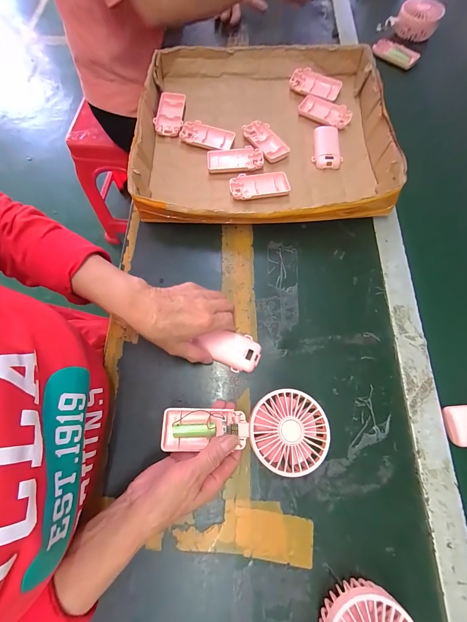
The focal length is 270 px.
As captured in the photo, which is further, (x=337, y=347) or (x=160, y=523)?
(x=337, y=347)

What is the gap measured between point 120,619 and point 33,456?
0.233 m

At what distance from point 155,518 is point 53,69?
2.229 meters

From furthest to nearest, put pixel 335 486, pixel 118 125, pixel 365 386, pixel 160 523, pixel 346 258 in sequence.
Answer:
pixel 118 125 > pixel 346 258 > pixel 365 386 > pixel 335 486 > pixel 160 523

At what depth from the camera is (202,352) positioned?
33.5cm

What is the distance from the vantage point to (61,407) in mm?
233

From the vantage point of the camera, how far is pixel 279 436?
0.969 ft

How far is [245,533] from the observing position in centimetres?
30.2

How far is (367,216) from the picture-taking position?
0.417 metres

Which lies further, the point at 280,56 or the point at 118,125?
the point at 118,125

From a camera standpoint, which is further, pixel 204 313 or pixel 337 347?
pixel 337 347

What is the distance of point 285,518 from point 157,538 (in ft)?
0.471

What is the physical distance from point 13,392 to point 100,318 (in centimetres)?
26.0

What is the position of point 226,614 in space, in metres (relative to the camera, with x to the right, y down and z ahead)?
(-0.007, 0.313, 0.278)

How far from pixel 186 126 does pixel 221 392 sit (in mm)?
459

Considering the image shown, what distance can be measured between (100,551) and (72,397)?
0.135 metres

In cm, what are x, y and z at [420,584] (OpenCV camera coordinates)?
(19.6, 28.7, 28.3)

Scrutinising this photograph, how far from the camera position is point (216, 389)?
35.4 cm

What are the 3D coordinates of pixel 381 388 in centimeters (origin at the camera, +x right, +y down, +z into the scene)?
(19.3, 10.2, 35.4)

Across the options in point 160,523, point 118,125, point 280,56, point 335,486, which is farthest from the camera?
point 118,125

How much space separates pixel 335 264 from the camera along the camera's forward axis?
1.370 feet

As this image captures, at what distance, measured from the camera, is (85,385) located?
260mm

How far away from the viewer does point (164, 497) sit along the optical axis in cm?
24.4
